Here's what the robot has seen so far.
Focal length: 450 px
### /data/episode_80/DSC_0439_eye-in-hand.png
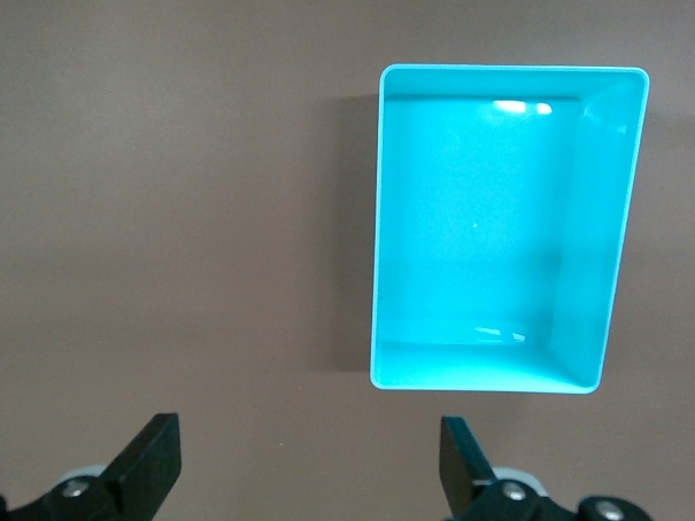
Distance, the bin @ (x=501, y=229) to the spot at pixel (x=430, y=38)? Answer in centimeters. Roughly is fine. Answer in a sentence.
The bin @ (x=501, y=229) and the spot at pixel (x=430, y=38) sit about 23 cm from each other.
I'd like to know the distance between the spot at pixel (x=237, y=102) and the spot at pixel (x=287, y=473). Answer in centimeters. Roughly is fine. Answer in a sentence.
The actual distance between the spot at pixel (x=237, y=102) and the spot at pixel (x=287, y=473) is close to 49 cm.
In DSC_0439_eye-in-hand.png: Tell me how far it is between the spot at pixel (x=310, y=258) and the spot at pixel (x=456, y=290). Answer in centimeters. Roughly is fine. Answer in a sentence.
The distance of the spot at pixel (x=310, y=258) from the spot at pixel (x=456, y=290) is about 18 cm.
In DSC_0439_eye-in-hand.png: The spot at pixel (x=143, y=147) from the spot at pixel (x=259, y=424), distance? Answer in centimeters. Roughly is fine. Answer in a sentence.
The real-world distance between the spot at pixel (x=143, y=147) and the spot at pixel (x=259, y=424) is approximately 38 cm.
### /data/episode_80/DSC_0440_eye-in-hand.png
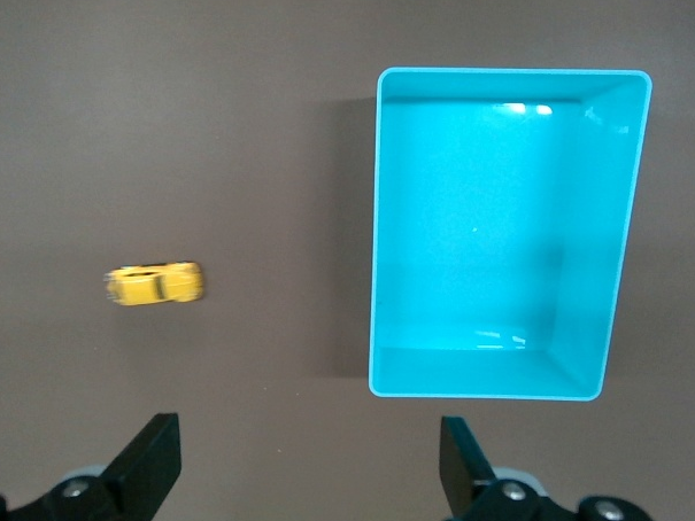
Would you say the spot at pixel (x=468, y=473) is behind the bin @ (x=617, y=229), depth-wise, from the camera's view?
No
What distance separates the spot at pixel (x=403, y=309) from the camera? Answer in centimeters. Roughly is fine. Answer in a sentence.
From the viewpoint of this photo, the spot at pixel (x=403, y=309) is 54 cm away.
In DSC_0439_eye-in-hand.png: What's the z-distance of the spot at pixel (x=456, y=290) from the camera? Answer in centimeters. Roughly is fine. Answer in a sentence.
The spot at pixel (x=456, y=290) is at a depth of 55 cm.
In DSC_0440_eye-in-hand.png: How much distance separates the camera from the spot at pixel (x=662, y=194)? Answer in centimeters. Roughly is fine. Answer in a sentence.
The distance from the camera to the spot at pixel (x=662, y=194) is 51 cm.
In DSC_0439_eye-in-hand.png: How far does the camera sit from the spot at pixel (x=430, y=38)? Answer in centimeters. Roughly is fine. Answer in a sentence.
The range from the camera to the spot at pixel (x=430, y=38) is 48 cm.
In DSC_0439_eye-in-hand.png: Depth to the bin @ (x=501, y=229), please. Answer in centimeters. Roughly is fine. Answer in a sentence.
The depth of the bin @ (x=501, y=229) is 53 cm.
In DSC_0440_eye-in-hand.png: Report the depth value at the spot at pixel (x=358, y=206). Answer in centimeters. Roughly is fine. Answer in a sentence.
The distance from the camera to the spot at pixel (x=358, y=206) comes out to 52 cm.
